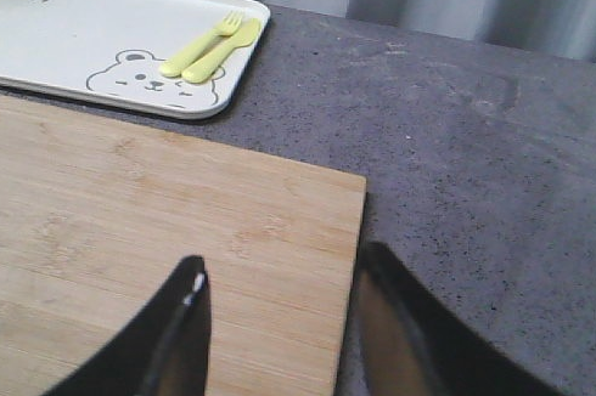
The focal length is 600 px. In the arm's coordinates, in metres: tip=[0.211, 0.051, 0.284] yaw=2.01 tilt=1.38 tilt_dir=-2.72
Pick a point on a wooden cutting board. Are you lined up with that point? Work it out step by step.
Wooden cutting board: at (41, 224)
Going straight down, the gripper lands: below the picture
Error right in the picture ≈ -0.130 m
Error up in the picture ≈ 0.187 m
Picture right, in the arm's axes = (cos(yaw), sin(yaw)) = (cos(2.01), sin(2.01)) = (-0.425, 0.905)
Picture up, in the arm's axes = (-sin(yaw), cos(yaw)) = (-0.905, -0.425)
Move = error right * picture right + error up * picture up = -0.130 * (-0.425, 0.905) + 0.187 * (-0.905, -0.425) = (-0.114, -0.197) m
Target = tip + move = (0.211, 0.051) + (-0.114, -0.197) = (0.097, -0.146) m
Distance to move = sqrt((-0.114)^2 + (-0.197)^2) = 0.228 m
Lined up (within 0.02 m)? 0.228 >= 0.02, so no
